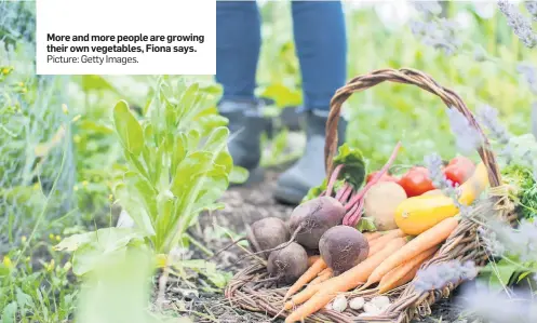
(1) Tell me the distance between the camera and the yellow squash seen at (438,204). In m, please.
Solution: 2.00 m
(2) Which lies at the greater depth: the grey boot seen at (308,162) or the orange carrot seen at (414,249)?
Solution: The grey boot
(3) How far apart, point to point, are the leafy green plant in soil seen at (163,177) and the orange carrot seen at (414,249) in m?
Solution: 0.48 m
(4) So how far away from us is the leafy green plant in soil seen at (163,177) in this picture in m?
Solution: 2.09 m
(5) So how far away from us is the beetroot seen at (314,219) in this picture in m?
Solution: 2.01 m
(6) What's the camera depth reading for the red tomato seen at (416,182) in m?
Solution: 2.13 m
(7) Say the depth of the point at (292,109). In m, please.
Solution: 3.47 m
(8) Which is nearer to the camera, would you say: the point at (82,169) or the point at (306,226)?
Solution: The point at (306,226)
